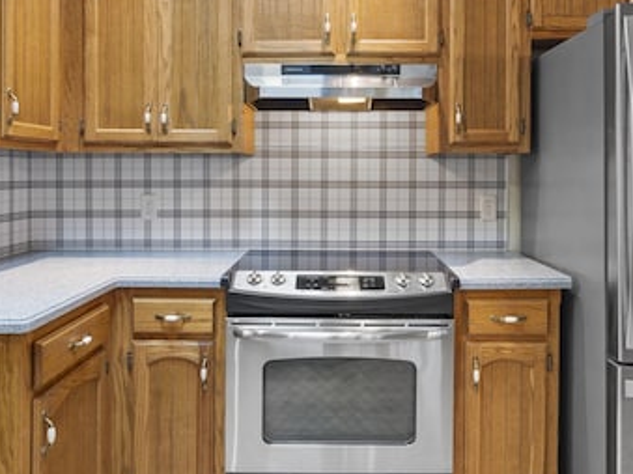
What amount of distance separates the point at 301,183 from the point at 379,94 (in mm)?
650

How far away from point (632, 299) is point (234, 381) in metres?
1.32

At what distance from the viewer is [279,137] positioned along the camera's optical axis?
3.01m

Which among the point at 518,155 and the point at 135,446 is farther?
the point at 518,155

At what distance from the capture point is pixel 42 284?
217 centimetres

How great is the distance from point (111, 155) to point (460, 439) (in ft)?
6.39

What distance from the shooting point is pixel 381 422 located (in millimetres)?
2325

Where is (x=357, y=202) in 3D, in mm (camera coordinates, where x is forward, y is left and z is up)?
(3032, -194, 166)

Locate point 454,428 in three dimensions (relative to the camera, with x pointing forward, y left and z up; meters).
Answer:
(2.34, -0.49, -0.66)

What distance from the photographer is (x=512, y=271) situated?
244 centimetres

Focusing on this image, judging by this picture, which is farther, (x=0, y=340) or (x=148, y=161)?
(x=148, y=161)

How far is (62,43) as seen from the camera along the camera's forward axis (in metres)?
2.60

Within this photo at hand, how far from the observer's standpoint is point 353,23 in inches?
101

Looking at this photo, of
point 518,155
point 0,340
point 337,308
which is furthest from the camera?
point 518,155

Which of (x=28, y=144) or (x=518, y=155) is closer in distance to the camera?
(x=28, y=144)

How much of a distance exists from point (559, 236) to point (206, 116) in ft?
4.79

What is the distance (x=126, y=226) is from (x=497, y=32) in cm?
187

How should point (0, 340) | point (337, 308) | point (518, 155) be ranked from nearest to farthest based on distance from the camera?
1. point (0, 340)
2. point (337, 308)
3. point (518, 155)

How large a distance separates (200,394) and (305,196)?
3.45 feet

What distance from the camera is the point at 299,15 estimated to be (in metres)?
2.58

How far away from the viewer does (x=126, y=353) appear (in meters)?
2.36

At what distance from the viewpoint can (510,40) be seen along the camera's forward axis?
2552 mm

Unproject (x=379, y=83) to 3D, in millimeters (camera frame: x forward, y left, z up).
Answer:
(2538, -253, 614)
